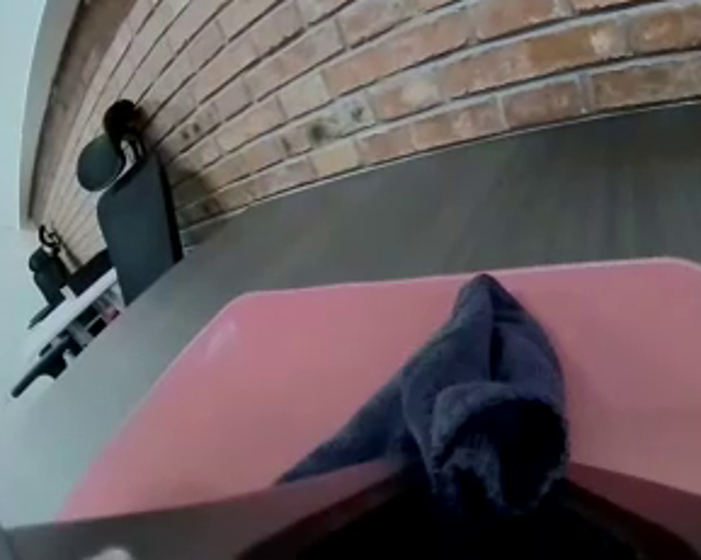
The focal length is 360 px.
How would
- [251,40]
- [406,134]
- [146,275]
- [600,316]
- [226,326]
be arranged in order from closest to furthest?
[600,316] < [226,326] < [406,134] < [251,40] < [146,275]

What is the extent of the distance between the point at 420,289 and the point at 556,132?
0.287m

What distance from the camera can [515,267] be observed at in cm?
19.9

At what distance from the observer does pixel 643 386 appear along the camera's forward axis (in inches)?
3.94

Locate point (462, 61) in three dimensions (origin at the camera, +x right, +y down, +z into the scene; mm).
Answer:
(125, -280, 408)

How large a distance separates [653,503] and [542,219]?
21.2 cm

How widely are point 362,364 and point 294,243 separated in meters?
0.278

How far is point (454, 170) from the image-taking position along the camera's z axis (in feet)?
1.304

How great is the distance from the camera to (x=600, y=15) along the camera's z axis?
0.908ft

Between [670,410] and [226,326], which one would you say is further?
[226,326]

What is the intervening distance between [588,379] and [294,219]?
0.489 metres

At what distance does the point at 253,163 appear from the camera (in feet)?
2.552

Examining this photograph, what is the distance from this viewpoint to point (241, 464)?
0.625ft

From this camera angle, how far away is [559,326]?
0.146m

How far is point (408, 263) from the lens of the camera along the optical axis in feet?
0.890

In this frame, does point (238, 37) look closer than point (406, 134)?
No

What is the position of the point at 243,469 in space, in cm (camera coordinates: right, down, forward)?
(-5.9, 9.6, 18.7)
